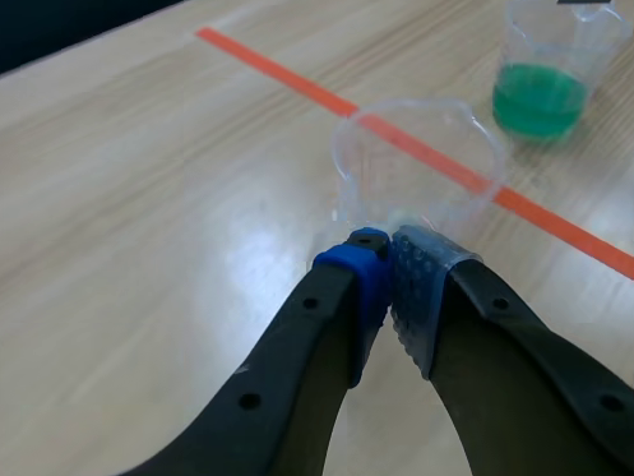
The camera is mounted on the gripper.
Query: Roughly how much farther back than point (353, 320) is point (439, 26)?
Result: ~42.9 cm
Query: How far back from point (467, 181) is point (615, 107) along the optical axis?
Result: ~6.1 cm
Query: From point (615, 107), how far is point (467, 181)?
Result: ~18.6 cm
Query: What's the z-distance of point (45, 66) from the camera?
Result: ~46.6 cm
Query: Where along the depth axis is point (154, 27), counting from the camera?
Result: ~51.5 cm
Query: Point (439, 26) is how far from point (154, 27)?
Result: ~29.6 cm
